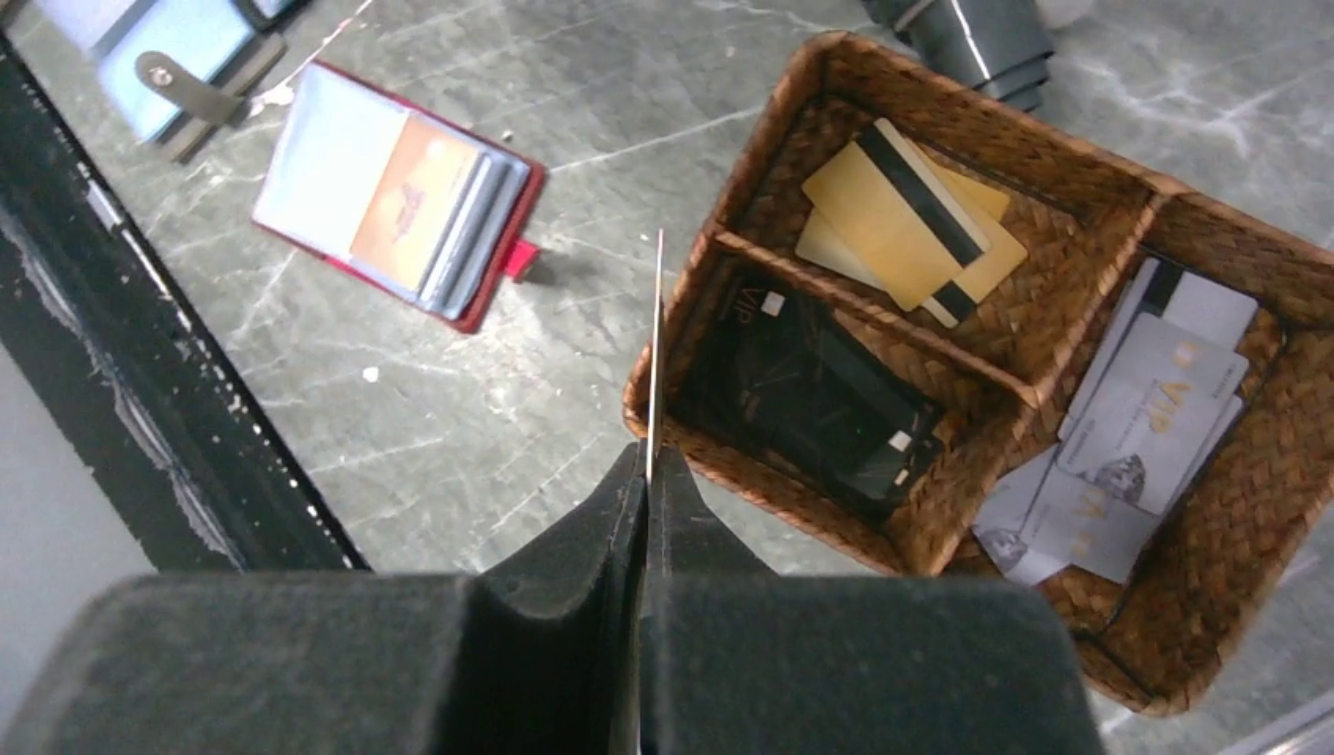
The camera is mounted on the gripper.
> What is the real-world size of the tan-orange credit card seen at 428,172 at its longest? Answer in a sentence.
Lengthwise, the tan-orange credit card seen at 428,172 comes in at around 8.7 centimetres.
> How far does the camera sit from the tan-orange credit card seen at 428,172? Answer in a sentence.
From where the picture was taken, the tan-orange credit card seen at 428,172 is about 37.3 centimetres away.
